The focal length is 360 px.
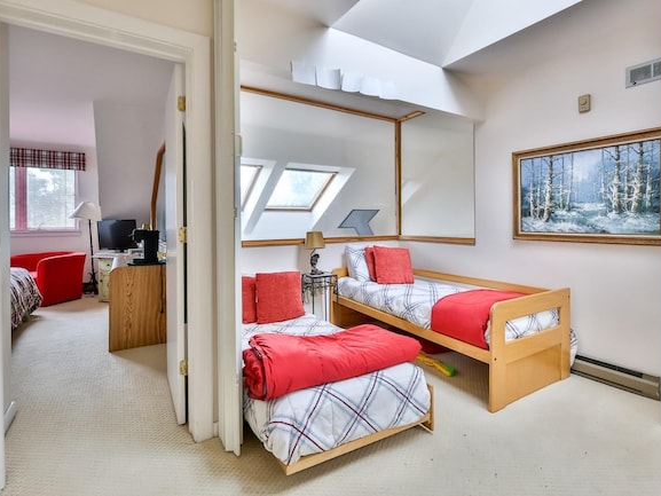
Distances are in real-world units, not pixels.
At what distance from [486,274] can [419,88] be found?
5.74 feet

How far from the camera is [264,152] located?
3.34 meters

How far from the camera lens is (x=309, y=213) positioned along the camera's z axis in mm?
4072

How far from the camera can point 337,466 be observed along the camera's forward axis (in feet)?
5.39

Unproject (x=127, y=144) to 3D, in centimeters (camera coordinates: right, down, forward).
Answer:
(-226, -115, 412)

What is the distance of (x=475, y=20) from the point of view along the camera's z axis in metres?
2.64

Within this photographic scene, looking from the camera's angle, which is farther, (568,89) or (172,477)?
(568,89)

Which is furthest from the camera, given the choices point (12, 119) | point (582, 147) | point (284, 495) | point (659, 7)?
point (12, 119)

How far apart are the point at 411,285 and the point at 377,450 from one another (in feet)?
6.27

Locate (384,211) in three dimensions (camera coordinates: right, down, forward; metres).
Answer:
(0.64, -0.43, 4.24)

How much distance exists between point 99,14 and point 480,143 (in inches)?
117

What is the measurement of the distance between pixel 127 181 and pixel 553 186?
477cm

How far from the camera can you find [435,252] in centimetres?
386

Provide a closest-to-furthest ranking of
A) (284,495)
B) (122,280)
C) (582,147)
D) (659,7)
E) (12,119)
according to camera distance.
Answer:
(284,495)
(659,7)
(582,147)
(122,280)
(12,119)

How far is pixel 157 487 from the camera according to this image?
4.97 feet

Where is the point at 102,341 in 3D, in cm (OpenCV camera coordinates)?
(-207, 86, 336)

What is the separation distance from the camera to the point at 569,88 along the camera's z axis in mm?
2677

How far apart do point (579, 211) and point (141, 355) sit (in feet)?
11.9

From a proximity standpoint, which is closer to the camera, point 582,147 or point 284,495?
point 284,495

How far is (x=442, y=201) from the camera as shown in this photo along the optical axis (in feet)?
12.8

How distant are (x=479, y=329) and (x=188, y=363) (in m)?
1.67

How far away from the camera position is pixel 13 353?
3055 millimetres

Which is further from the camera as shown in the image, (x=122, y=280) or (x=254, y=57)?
(x=122, y=280)
